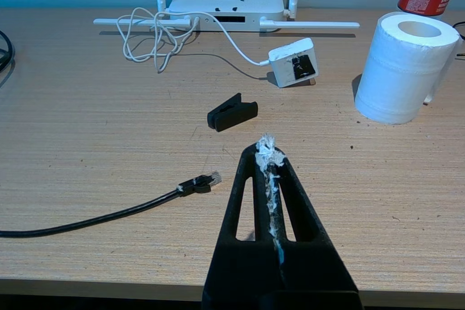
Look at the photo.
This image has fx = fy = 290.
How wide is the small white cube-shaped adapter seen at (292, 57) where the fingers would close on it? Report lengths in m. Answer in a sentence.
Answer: Width-wise, the small white cube-shaped adapter seen at (292, 57) comes in at 0.058 meters.
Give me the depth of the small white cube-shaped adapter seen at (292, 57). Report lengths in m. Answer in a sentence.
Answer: The distance from the camera to the small white cube-shaped adapter seen at (292, 57) is 0.385 meters.
